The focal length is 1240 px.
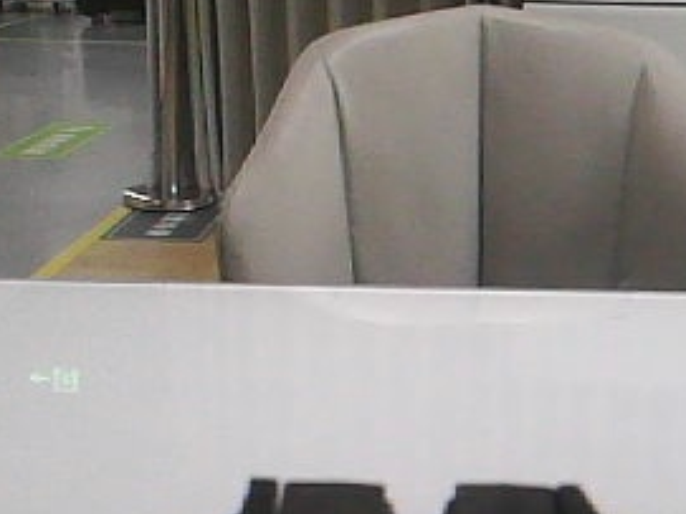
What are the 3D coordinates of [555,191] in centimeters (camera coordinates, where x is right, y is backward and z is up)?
(19.9, -115.1, 6.2)

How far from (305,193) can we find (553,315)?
12.83 inches

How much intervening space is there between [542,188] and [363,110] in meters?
0.184

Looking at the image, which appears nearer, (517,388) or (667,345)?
(517,388)

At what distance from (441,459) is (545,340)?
0.634 feet

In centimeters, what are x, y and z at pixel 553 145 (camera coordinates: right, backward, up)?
(19.6, -115.2, 10.4)

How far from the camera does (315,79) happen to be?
114.7 cm

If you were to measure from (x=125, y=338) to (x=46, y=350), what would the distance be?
0.164ft

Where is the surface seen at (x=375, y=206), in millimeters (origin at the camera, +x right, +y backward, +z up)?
(31, -1147, 47)

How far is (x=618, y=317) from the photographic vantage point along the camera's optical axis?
0.837 meters

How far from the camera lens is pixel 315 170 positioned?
1.113m

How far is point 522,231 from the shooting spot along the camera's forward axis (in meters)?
1.166

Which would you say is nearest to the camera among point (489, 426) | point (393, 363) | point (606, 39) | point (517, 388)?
point (489, 426)

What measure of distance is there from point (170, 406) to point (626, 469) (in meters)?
0.262

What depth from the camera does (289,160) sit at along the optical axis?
1.101m

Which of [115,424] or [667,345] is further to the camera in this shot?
[667,345]

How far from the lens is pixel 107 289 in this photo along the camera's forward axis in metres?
0.930

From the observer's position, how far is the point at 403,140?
3.794ft

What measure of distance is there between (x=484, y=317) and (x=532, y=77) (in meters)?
0.389

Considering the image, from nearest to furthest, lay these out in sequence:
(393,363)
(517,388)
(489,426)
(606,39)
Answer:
(489,426) → (517,388) → (393,363) → (606,39)

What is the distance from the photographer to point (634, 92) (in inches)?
44.49

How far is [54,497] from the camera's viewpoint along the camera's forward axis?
2.002 feet

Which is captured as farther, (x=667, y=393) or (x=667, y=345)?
(x=667, y=345)
